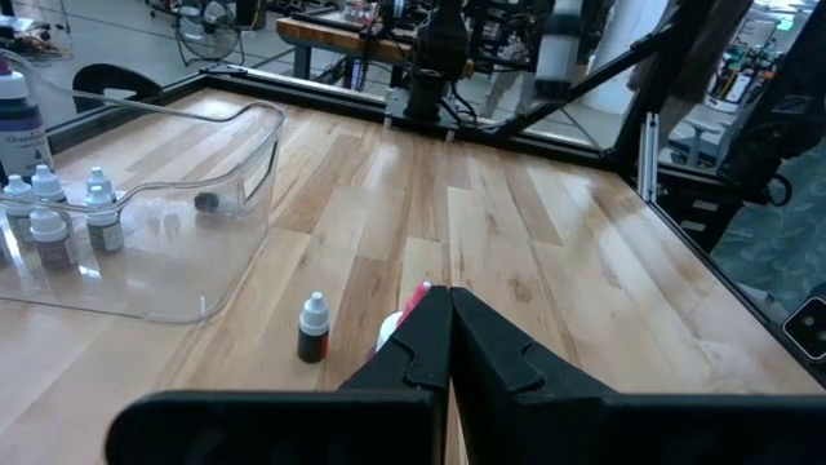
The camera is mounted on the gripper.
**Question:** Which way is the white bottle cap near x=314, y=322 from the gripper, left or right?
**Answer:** For the white bottle cap near x=314, y=322, it's left.

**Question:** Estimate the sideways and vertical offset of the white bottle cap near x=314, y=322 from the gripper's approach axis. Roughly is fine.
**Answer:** Move 7 centimetres to the left and 8 centimetres down.

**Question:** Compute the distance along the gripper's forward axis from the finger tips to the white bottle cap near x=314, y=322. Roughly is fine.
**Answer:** The white bottle cap near x=314, y=322 is 13 centimetres ahead.

